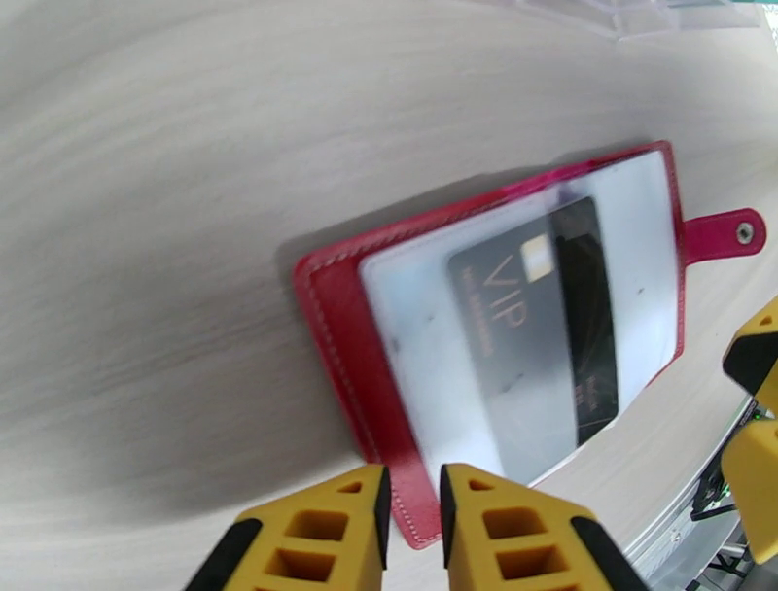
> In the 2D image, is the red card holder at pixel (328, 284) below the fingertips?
No.
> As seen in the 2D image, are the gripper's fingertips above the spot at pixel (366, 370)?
No.
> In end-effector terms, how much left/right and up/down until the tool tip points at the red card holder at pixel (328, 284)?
Adjust 0.019 m left and 0.044 m up.
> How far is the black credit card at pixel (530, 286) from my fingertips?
Estimated at 0.063 m.
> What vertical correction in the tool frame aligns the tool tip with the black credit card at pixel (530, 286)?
Move the gripper 0.036 m up.
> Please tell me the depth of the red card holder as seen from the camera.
I'd say 0.091 m.
